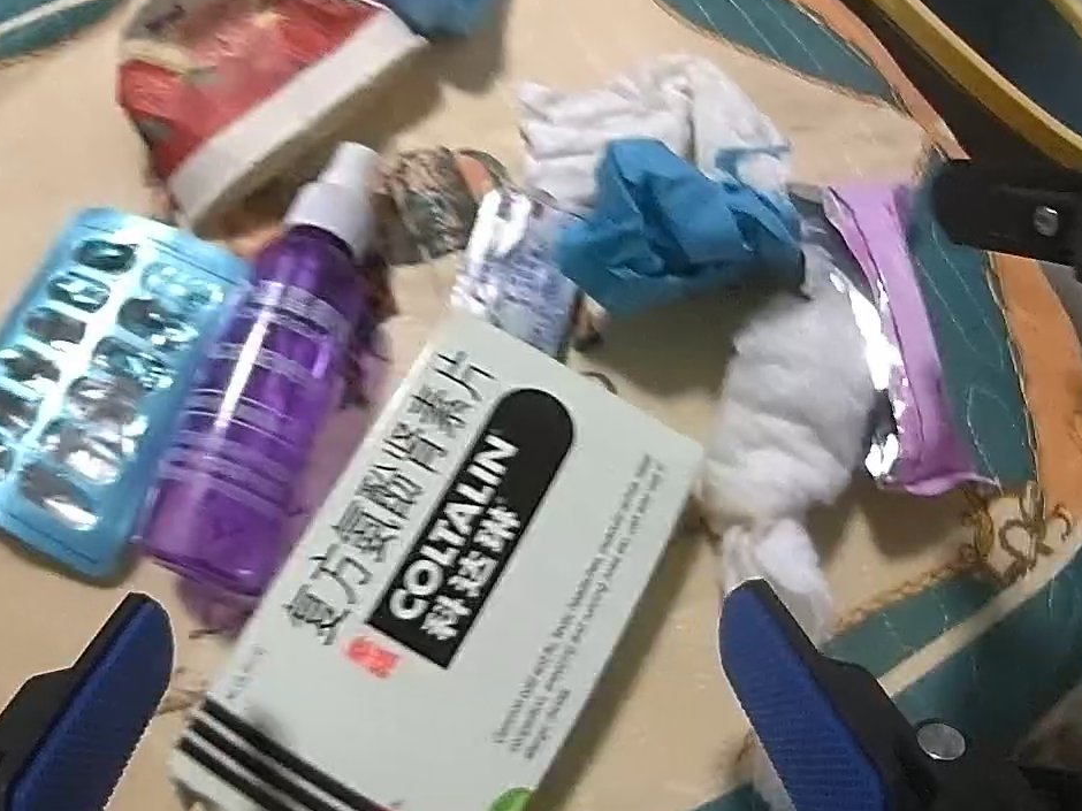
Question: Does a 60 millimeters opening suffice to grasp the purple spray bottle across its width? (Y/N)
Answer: Y.

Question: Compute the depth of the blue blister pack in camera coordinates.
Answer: About 164 millimeters.

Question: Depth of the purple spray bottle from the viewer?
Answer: 155 millimeters.

